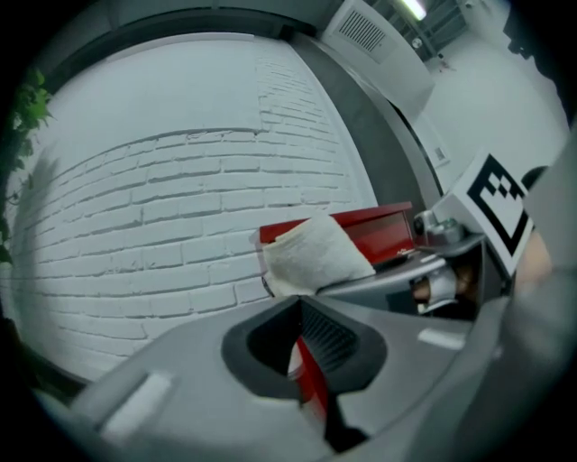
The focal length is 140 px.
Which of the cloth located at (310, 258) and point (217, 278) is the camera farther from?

It's point (217, 278).

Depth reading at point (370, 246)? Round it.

Roughly 8 inches.

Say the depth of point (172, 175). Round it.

About 12 inches from the camera.

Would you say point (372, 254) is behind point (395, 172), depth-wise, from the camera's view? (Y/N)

N

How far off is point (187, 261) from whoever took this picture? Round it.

I'd say 11 inches.

